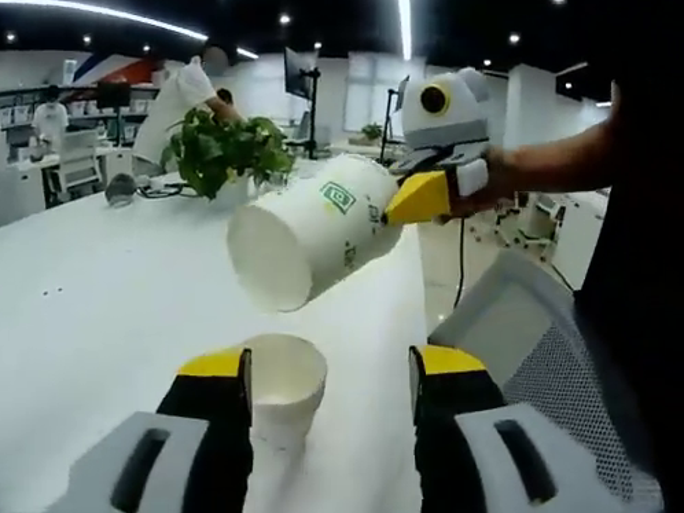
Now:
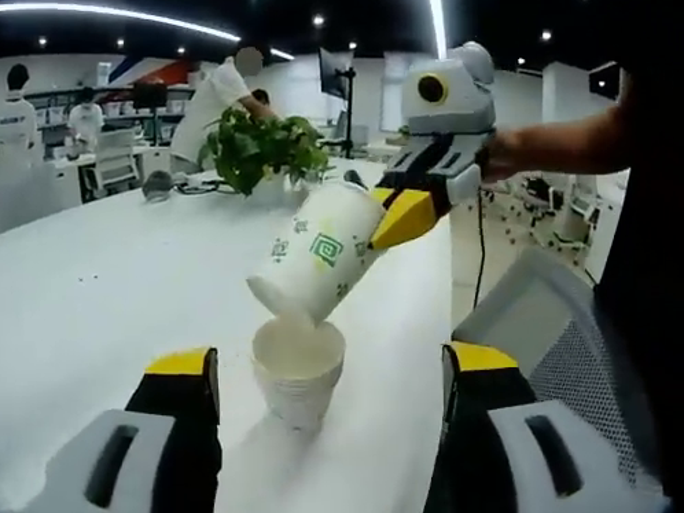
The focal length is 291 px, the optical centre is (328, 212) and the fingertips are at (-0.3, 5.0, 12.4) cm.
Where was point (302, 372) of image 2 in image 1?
[284, 396]
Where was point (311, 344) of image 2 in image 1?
[290, 366]
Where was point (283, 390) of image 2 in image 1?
[265, 413]
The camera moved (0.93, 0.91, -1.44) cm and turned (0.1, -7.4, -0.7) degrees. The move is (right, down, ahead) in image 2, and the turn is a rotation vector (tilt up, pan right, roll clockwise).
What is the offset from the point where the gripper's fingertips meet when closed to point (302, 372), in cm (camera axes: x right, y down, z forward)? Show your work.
Match in image 1: (284, 396)
Lens distortion: too large to triangulate
Estimated depth: about 18.5 cm
Right of the camera: about -1.8 cm
Down from the camera: about 11.4 cm
Offset = (right, down, depth) - fingertips = (-1.8, 11.4, 18.5) - (-0.3, 5.0, 12.4) = (-1.5, 6.4, 6.1) cm
Between the fingers? no
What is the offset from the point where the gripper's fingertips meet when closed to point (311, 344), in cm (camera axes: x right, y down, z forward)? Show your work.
Match in image 1: (290, 366)
Lens distortion: too large to triangulate
Estimated depth: about 21.6 cm
Right of the camera: about -1.4 cm
Down from the camera: about 10.5 cm
Offset = (right, down, depth) - fingertips = (-1.4, 10.5, 21.6) - (-0.3, 5.0, 12.4) = (-1.1, 5.5, 9.2) cm
Between the fingers? no
